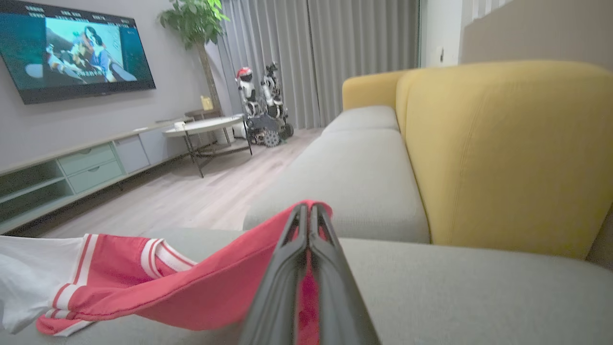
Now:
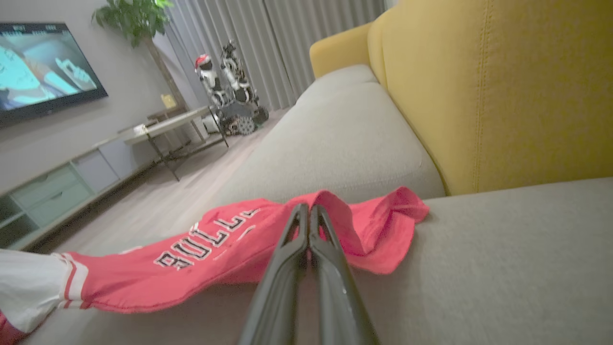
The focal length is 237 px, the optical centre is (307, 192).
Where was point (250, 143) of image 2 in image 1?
[273, 156]
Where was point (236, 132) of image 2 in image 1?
[261, 143]
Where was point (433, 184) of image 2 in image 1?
[420, 232]
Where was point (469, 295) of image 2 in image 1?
[415, 303]
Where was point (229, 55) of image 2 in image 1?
[269, 74]
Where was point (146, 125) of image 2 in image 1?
[184, 122]
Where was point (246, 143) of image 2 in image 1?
[269, 155]
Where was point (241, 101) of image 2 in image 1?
[272, 116]
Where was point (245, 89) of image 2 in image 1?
[278, 106]
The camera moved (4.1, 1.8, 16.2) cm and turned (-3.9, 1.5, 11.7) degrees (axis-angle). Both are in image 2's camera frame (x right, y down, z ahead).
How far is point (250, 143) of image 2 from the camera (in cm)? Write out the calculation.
In image 1: (273, 156)
Lens distortion: small
Corrected for the turn = (273, 156) rotated by (3.9, -1.5, -11.7) degrees = (258, 148)
Disparity in x = 258 - 250 = 8 px, too small to triangulate
Depth ≈ 240.4 cm
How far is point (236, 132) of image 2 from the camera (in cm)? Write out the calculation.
In image 1: (261, 143)
Lens distortion: small
Corrected for the turn = (261, 143) rotated by (3.9, -1.5, -11.7) degrees = (243, 137)
Disparity in x = 243 - 236 = 7 px, too small to triangulate
Depth ≈ 293.9 cm
